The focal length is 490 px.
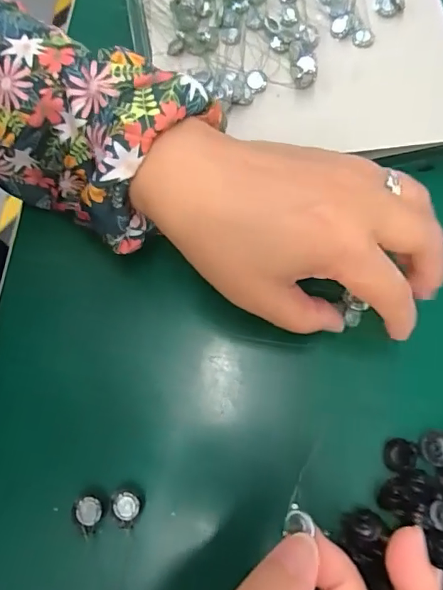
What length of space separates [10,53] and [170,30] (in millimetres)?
124

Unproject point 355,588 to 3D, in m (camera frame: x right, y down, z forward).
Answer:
(0.044, 0.096, 0.164)

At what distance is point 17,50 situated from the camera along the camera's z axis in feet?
0.780

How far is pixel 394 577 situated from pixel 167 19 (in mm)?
335

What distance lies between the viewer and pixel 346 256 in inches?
7.53

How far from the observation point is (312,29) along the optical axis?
30.3cm

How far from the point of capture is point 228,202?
19.5cm

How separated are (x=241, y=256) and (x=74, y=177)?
9.7 cm

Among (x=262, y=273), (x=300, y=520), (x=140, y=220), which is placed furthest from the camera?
(x=140, y=220)

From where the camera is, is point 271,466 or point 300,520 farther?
point 271,466

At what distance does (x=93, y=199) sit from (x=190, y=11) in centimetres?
18.0

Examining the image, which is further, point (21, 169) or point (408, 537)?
point (21, 169)

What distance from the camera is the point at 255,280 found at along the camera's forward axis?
210mm

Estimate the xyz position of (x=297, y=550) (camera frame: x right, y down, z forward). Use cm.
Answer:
(2.5, 8.4, 16.6)

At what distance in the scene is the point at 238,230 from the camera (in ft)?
0.653

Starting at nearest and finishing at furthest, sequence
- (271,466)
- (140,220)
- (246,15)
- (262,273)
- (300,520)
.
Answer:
1. (300,520)
2. (262,273)
3. (140,220)
4. (271,466)
5. (246,15)

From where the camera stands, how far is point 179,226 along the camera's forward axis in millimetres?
210

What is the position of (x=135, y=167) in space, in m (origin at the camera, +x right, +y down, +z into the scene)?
(-0.037, -0.055, 0.205)

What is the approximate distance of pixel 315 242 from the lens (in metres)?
0.192

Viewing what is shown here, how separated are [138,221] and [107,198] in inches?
1.11

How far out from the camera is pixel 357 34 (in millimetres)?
303

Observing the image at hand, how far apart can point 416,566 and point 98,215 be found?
0.190m

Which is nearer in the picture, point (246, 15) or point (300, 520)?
point (300, 520)
